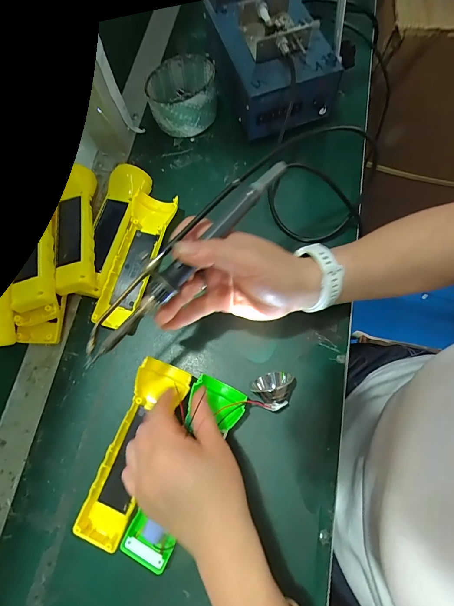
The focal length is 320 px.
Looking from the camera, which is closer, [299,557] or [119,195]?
[299,557]

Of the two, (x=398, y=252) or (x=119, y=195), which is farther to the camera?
(x=119, y=195)

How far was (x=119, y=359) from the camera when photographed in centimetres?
34.4

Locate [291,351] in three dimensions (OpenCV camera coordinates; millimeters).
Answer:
(68, 51, 345)

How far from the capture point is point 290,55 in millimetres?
358

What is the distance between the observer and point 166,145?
431mm

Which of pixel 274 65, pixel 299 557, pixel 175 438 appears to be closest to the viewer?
pixel 175 438

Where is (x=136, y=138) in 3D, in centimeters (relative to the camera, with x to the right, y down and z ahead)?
(-11.9, -21.6, 42.7)

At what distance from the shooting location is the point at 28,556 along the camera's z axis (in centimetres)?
29.5

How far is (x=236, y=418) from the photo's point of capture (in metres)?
0.300

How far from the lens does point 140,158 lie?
0.424 m

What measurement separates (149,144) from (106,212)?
0.399ft

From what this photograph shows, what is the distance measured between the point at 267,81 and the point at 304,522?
1.486ft

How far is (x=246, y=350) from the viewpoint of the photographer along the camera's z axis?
34.4 centimetres

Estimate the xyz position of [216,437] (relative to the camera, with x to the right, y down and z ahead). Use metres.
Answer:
(-0.009, 0.108, 0.259)

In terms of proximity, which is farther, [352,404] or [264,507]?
[352,404]

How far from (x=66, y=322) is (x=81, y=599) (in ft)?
0.837

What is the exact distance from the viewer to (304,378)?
33.4 centimetres

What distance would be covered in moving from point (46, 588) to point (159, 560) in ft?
0.350

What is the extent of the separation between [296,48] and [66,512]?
535 millimetres

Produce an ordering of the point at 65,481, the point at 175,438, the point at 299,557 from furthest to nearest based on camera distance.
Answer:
the point at 65,481 > the point at 299,557 > the point at 175,438

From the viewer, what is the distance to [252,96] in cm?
35.8

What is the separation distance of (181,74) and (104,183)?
0.581 ft
